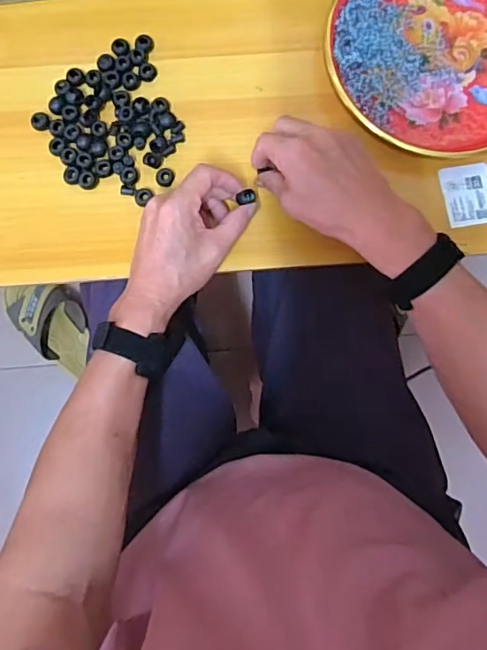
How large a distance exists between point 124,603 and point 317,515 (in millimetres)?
175

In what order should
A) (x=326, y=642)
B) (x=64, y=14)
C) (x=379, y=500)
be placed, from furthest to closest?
(x=64, y=14) → (x=379, y=500) → (x=326, y=642)

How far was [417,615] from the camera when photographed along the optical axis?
309mm

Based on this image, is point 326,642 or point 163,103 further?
point 163,103

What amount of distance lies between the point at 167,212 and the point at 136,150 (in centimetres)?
10.6

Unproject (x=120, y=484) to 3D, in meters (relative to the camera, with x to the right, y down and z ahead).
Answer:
(-0.094, 0.115, 0.399)

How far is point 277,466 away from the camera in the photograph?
48.3cm

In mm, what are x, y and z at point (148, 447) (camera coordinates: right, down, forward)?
(-96, 117, 523)

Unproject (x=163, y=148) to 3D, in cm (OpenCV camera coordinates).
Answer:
(-7.8, -17.1, 47.5)

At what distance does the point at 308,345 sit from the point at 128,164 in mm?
272

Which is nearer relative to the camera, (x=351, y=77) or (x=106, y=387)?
(x=106, y=387)

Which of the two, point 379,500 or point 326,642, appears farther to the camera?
point 379,500

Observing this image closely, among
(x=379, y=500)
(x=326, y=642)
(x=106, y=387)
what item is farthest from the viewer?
(x=379, y=500)

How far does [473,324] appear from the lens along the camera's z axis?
399 mm

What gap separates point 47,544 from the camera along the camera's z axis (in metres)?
0.352

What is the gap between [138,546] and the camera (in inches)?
18.24

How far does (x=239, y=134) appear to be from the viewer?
1.606 feet

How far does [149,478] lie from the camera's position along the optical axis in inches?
20.62

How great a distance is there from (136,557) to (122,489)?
0.300 feet

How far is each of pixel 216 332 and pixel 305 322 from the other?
413 mm

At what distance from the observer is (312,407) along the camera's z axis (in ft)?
1.915

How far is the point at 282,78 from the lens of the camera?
493mm

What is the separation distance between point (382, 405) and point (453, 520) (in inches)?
4.85
